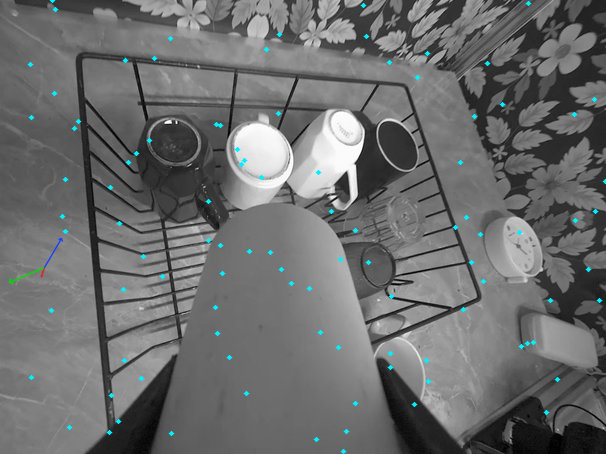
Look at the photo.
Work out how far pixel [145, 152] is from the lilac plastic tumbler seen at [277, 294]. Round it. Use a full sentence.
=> As the crow flies, pixel [145, 152] to the lilac plastic tumbler seen at [277, 294] is 21 cm.
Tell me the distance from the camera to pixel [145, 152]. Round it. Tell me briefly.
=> The photo places pixel [145, 152] at a depth of 22 cm.
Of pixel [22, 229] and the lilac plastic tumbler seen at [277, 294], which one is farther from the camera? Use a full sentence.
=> Of the pair the lilac plastic tumbler seen at [277, 294] and pixel [22, 229], the one farther out is pixel [22, 229].
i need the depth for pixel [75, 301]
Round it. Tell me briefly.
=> Measured from the camera, pixel [75, 301] is 27 cm away.
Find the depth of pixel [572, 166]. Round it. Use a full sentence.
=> From where the picture was taken, pixel [572, 166] is about 62 cm away.
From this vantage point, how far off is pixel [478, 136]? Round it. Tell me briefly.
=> Along the camera's viewing axis, pixel [478, 136] is 77 cm out.
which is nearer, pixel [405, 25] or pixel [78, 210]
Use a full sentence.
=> Of the two, pixel [405, 25] and pixel [78, 210], the one nearest the camera is pixel [78, 210].
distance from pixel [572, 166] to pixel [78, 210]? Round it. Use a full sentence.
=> The vector from pixel [572, 166] to pixel [78, 210] has a length of 93 cm.
